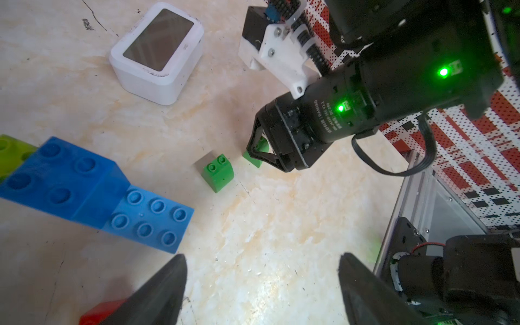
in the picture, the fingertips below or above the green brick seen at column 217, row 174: below
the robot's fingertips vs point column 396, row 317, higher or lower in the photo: higher
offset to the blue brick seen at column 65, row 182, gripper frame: 9.5 centimeters to the left, then 4.0 centimeters up, then 1.2 centimeters forward
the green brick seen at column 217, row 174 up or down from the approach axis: down
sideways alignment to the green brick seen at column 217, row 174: 5.6 centimeters to the left
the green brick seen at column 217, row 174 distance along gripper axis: 13.4 centimeters
